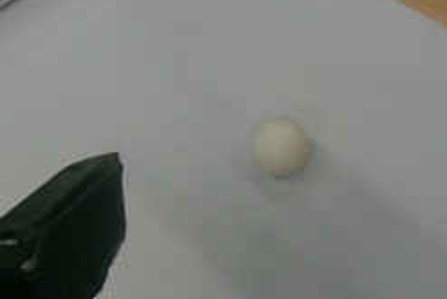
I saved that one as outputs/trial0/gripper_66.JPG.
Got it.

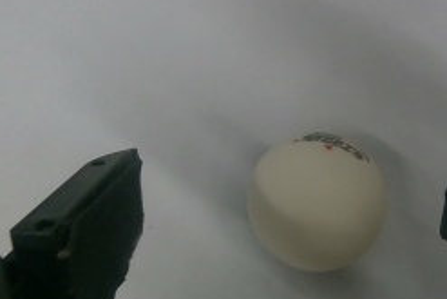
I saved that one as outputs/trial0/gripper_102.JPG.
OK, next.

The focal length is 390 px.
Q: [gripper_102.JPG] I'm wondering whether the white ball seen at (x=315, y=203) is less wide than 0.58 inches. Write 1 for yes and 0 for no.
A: 0
